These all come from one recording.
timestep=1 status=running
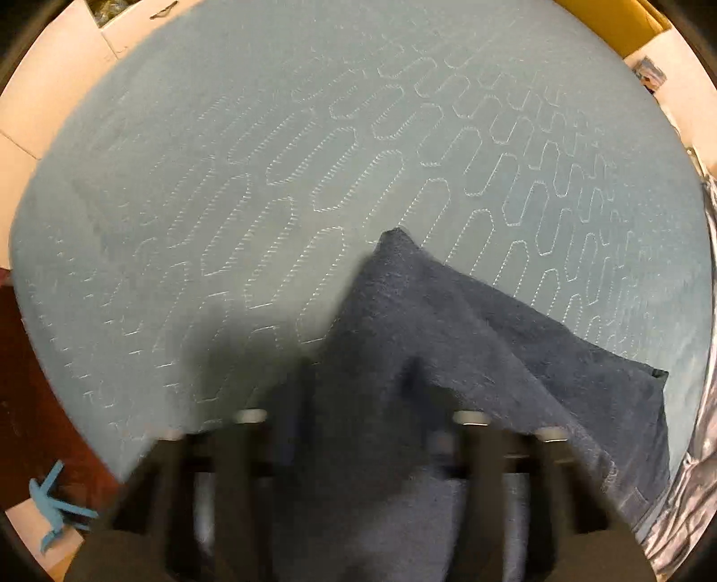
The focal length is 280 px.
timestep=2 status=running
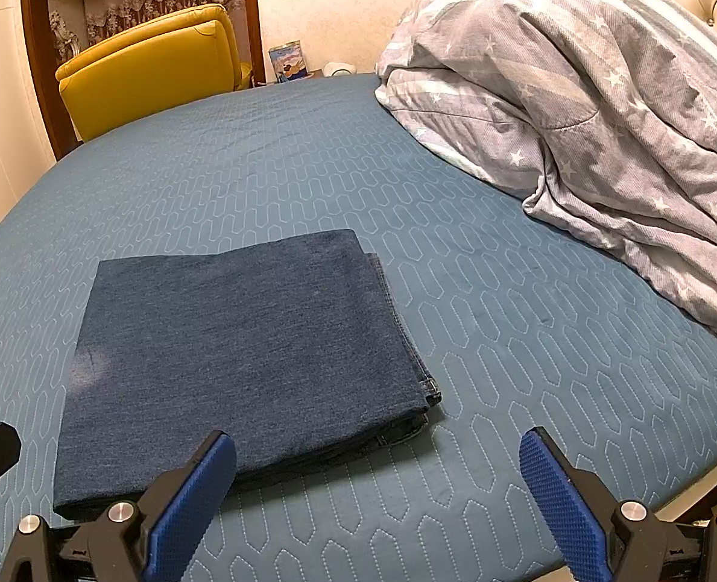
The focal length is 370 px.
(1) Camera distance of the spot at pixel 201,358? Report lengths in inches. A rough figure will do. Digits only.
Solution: 12
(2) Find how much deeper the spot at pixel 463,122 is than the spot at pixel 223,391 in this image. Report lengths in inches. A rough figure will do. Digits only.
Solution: 13
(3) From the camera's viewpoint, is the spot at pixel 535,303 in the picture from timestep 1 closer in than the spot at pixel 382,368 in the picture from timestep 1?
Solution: nope
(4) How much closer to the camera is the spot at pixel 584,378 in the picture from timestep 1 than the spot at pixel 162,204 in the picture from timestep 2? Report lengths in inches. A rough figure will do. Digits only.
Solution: 19
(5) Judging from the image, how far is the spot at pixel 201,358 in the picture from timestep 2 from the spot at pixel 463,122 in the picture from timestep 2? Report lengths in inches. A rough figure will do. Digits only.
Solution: 23
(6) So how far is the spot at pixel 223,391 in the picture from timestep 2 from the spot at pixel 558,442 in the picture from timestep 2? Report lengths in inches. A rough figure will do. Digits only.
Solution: 11
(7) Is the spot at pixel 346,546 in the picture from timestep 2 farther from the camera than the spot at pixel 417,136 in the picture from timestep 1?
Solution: yep
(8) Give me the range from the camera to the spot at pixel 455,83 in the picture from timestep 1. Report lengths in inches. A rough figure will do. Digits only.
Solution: 7
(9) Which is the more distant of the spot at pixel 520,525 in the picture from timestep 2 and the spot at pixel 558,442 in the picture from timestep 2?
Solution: spot at pixel 558,442 in the picture from timestep 2
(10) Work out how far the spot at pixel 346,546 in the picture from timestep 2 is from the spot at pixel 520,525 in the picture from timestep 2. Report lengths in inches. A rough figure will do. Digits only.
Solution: 5
